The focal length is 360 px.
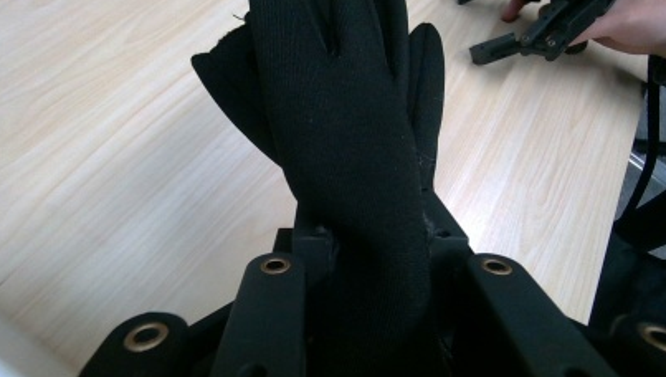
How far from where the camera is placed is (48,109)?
0.241m

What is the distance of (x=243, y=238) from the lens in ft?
0.795

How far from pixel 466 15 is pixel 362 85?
363 millimetres

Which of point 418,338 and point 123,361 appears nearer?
point 123,361

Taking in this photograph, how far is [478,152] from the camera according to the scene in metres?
0.318

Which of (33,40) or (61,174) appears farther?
(33,40)

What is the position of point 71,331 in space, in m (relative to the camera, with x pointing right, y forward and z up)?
(-0.148, 0.202, -0.081)

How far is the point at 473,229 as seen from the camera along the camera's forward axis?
0.949 ft

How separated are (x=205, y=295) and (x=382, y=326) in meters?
0.177

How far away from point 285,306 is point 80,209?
223 mm

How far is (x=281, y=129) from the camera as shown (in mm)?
87

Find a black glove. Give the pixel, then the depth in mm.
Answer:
(346, 154), 85 mm

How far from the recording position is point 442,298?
0.083 m

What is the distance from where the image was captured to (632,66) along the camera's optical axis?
1.379 feet

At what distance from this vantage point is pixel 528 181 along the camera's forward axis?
0.321 meters

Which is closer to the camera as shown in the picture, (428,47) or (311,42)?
(311,42)

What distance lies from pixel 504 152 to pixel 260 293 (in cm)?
31.6

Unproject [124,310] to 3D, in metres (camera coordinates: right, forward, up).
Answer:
(-0.124, 0.212, -0.072)
